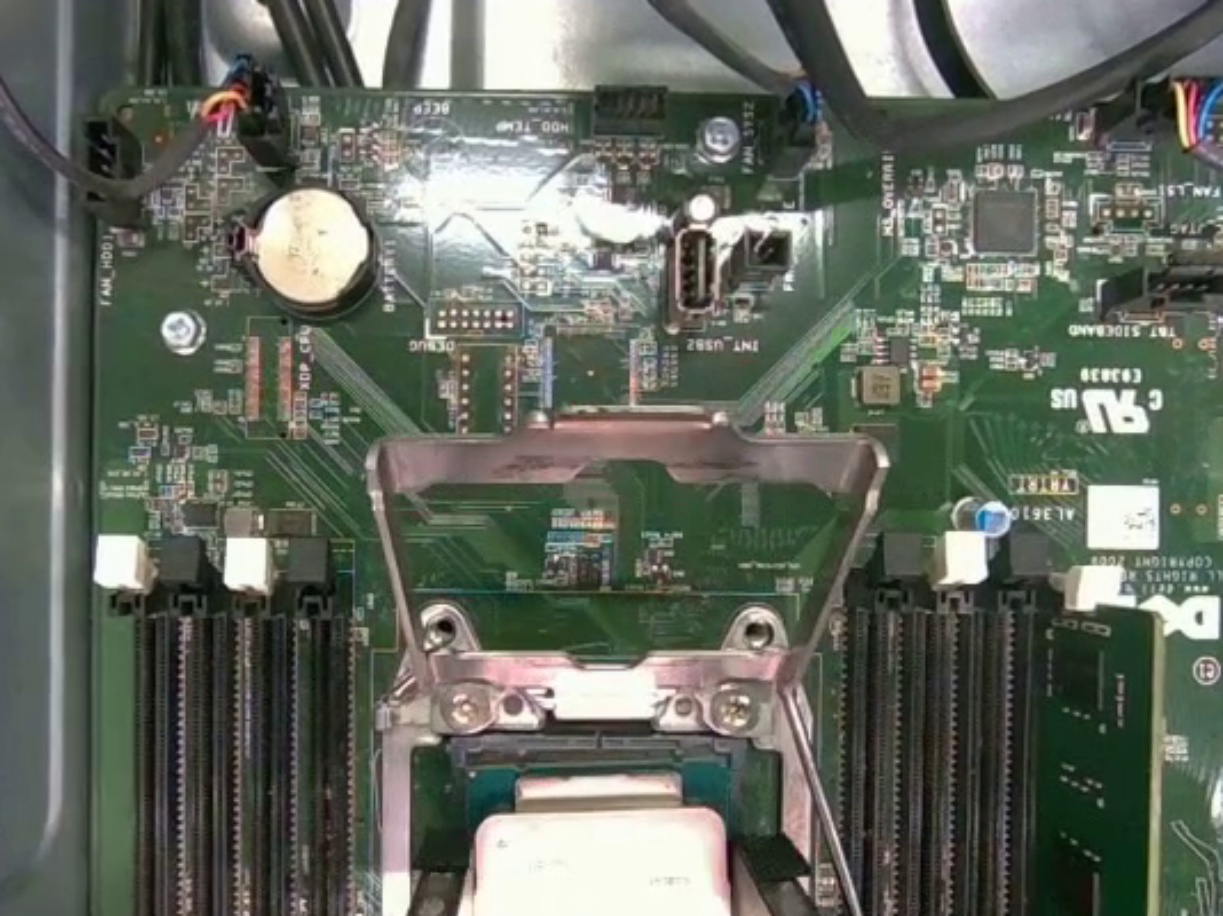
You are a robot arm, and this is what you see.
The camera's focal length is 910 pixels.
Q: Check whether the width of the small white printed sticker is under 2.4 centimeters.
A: Yep
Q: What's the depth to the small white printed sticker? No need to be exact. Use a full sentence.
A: The camera sees the small white printed sticker at a depth of 16 centimeters.
